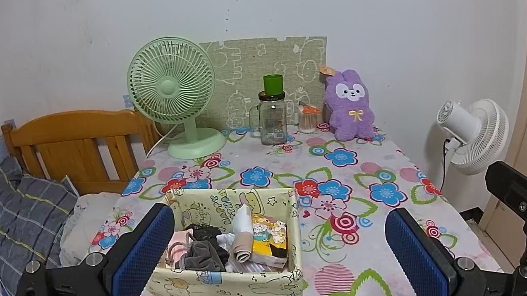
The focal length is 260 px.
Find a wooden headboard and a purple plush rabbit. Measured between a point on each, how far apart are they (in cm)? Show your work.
Wooden headboard: at (77, 146), depth: about 76.7 cm
Purple plush rabbit: at (349, 106), depth: about 69.8 cm
Difference across the image: about 99.2 cm
Depth difference = 76.7 - 69.8 = 6.9 cm
Total distance = sqrt(difference across the image^2 + depth difference^2) = sqrt(99.2^2 + 6.9^2) = 99.4 cm
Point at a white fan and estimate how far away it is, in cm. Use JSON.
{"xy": [474, 134], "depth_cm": 68.3}
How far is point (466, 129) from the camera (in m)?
0.688
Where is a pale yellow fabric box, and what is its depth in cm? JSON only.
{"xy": [230, 287], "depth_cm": 23.4}
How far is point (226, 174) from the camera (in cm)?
57.6
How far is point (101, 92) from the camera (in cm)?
72.9
